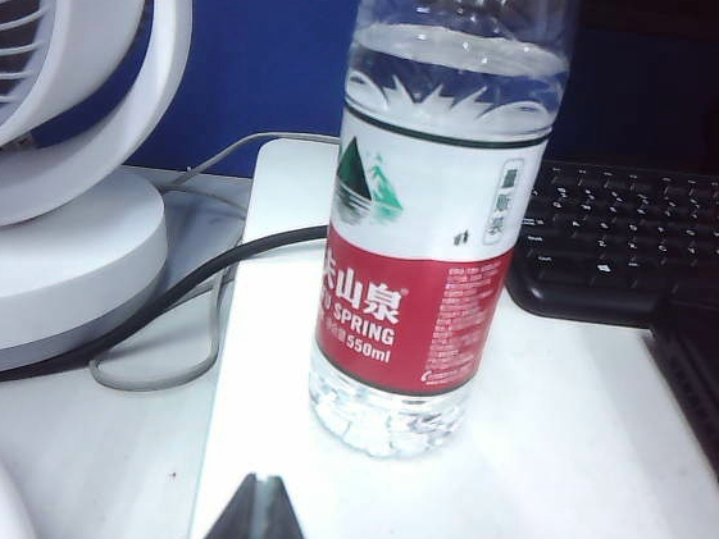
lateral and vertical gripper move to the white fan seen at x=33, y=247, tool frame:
Left by 12 centimetres, then down by 5 centimetres.
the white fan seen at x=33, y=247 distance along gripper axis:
17 centimetres.
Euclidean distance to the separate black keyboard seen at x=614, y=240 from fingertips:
29 centimetres.
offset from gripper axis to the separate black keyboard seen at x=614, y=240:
Right by 17 centimetres, then down by 7 centimetres.
